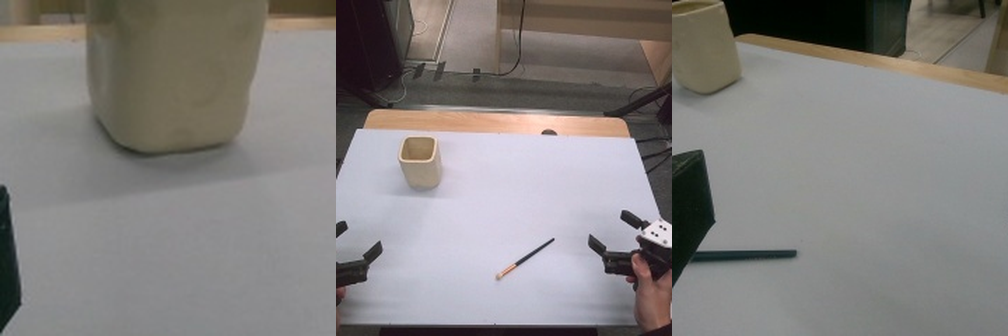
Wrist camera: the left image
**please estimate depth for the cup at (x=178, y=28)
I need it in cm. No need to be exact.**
Depth: 24 centimetres.

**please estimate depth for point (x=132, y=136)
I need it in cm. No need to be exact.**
Depth: 27 centimetres.

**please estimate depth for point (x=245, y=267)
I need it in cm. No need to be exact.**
Depth: 22 centimetres.

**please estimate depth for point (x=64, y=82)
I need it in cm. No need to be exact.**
Depth: 37 centimetres.

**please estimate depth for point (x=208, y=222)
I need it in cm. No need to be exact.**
Depth: 24 centimetres.

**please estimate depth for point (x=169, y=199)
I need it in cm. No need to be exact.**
Depth: 26 centimetres.

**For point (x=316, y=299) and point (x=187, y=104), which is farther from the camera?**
Farther: point (x=187, y=104)

